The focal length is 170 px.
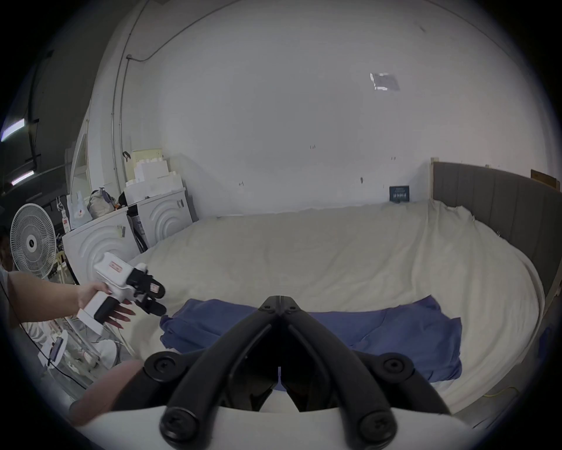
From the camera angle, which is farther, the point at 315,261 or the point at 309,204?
the point at 309,204

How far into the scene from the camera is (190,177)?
1.519 meters

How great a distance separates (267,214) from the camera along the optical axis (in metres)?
1.228

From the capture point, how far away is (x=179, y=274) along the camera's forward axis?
580mm

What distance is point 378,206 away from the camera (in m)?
0.997

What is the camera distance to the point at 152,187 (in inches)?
44.10

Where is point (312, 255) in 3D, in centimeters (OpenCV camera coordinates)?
(11.2, 10.8, 58.0)

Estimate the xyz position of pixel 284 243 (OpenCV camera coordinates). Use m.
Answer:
(0.014, 0.078, 0.706)

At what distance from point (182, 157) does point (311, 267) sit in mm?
1699

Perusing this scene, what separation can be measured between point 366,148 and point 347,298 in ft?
3.621

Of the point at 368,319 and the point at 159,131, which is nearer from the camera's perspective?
the point at 368,319

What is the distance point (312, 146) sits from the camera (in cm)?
113.7

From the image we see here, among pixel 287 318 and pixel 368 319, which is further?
pixel 368 319

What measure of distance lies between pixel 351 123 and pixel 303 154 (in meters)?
0.439

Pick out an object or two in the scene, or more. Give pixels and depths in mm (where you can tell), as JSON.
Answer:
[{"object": "dark sign", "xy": [398, 193], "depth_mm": 1064}, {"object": "grey headboard", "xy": [501, 206]}, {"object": "fan", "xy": [32, 241]}]

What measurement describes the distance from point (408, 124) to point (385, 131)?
8.47 inches

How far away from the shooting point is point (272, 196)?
135.3 cm

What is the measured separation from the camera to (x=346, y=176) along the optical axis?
3.762 ft
